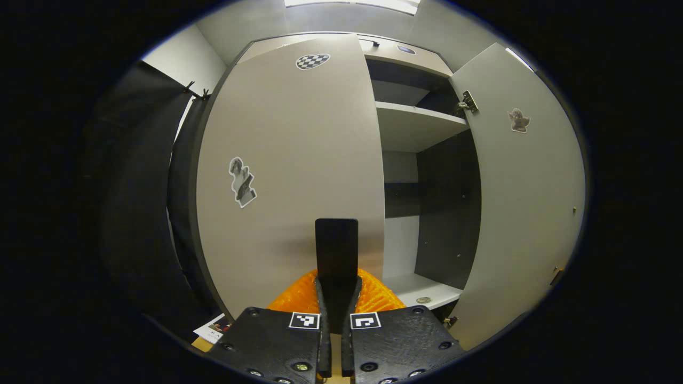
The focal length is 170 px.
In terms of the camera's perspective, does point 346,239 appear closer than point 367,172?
Yes

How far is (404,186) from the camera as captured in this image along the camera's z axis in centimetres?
48.9

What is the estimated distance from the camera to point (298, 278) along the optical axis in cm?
17.2

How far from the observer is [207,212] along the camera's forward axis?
0.535 ft

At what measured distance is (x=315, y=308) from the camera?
80mm

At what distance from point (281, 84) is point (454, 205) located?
1.390 ft

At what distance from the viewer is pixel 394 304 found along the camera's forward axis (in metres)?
0.079

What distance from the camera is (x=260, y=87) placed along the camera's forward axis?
0.176m

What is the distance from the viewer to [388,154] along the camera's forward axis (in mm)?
484

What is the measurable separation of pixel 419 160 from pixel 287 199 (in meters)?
0.445

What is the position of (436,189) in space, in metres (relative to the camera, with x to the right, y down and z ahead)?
(0.254, -0.015, 0.400)

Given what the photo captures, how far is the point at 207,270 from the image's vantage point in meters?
0.157

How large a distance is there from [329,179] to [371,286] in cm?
12.4

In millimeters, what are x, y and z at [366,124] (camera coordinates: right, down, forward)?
(31, -94, 185)

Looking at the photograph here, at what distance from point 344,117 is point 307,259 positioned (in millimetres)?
191

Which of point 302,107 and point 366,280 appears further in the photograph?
point 302,107

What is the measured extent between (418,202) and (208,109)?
573 mm

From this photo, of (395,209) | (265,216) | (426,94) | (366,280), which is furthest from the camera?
(395,209)

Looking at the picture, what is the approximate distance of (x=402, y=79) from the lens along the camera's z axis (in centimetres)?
28.5

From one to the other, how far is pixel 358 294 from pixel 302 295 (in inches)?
1.50

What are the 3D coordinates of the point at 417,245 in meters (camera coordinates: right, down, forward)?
(0.250, 0.188, 0.496)

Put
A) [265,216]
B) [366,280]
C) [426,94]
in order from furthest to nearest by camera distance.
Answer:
[426,94] → [265,216] → [366,280]

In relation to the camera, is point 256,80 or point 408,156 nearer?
point 256,80
